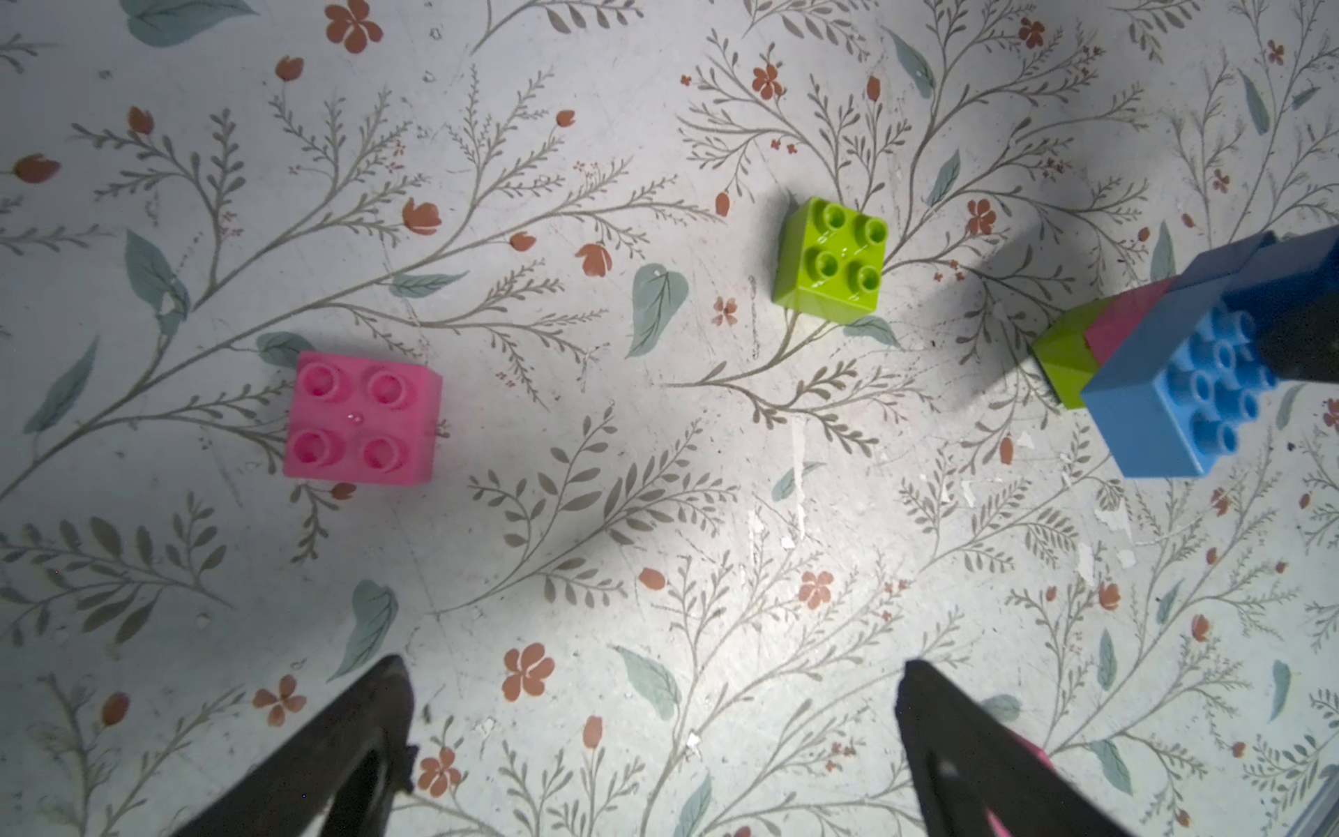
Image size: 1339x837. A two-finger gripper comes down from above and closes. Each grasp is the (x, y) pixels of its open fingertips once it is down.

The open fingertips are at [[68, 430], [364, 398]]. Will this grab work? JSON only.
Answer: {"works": false, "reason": "finger_hits_object"}

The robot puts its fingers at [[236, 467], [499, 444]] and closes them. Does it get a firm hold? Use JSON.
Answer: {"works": true}

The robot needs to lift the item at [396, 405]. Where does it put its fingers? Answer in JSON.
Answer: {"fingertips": [[268, 414], [474, 429]]}

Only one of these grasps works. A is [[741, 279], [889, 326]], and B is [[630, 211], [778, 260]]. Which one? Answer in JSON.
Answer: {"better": "A", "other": "finger_hits_object"}

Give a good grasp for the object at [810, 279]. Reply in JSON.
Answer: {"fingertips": [[755, 246], [886, 290]]}

